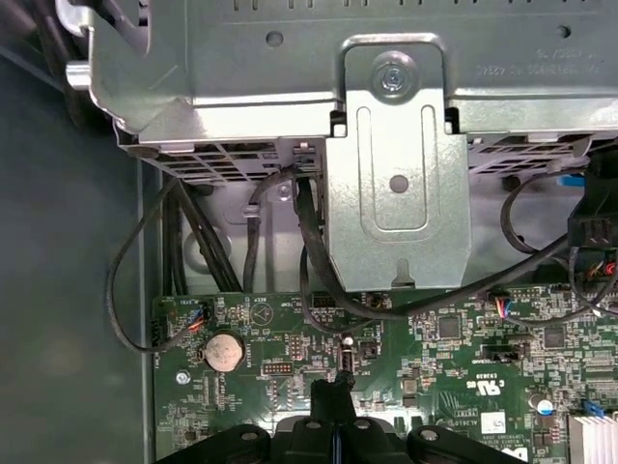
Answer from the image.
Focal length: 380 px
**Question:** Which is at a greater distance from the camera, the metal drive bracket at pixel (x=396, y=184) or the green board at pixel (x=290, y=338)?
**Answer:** the green board

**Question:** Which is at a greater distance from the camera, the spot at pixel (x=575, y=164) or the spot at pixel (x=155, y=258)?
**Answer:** the spot at pixel (x=155, y=258)

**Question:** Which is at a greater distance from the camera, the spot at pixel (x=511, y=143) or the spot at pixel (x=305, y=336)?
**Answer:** the spot at pixel (x=305, y=336)

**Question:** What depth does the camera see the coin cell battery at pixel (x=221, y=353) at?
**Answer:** about 0.205 meters

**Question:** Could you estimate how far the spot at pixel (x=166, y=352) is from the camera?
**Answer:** about 0.212 meters

